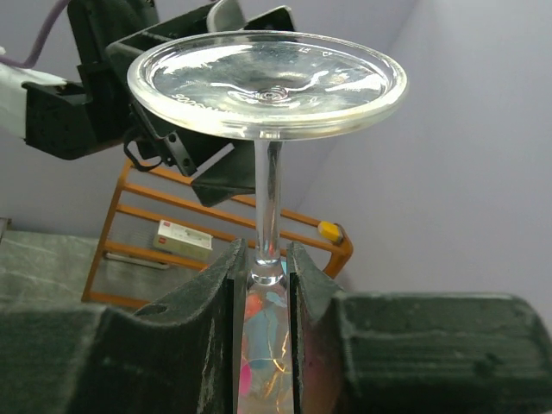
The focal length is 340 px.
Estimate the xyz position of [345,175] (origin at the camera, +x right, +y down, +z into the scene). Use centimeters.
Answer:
(17.5, -8.1, 94.5)

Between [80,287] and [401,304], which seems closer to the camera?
[401,304]

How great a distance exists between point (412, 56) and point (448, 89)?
143 mm

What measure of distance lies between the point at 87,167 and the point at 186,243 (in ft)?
0.98

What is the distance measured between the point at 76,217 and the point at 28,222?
97mm

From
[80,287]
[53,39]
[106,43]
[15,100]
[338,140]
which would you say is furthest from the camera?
[338,140]

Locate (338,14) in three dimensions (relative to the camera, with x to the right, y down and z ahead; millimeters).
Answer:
(128, -433, 766)

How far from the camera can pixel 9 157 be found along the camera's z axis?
0.68 metres

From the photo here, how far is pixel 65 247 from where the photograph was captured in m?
0.76

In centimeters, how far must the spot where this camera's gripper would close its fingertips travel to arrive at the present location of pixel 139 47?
15.0

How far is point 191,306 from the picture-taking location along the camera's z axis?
0.08m

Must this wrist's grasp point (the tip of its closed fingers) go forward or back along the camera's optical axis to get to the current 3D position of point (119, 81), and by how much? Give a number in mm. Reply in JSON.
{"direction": "forward", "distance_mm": 149}

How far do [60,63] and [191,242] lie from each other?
1.374 ft

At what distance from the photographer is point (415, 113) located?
0.79m

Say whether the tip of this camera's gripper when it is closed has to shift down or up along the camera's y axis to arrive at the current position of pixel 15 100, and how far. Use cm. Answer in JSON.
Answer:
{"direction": "up", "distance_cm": 11.2}

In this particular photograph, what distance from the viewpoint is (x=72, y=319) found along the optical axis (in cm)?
3.3

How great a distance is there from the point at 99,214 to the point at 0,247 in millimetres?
200

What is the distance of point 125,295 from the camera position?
28.96 inches

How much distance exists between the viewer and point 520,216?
0.59 meters

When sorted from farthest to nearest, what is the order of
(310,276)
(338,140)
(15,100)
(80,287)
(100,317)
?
(338,140)
(80,287)
(15,100)
(310,276)
(100,317)

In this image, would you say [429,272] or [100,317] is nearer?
[100,317]

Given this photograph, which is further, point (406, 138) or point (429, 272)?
point (406, 138)

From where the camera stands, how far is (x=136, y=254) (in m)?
0.64

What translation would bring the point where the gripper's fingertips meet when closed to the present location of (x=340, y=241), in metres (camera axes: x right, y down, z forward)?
(0.134, 0.067, 0.617)

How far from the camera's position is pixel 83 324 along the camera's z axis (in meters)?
0.03

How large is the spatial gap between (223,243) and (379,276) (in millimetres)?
383

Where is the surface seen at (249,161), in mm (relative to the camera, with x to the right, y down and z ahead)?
(-22, -29, 229)
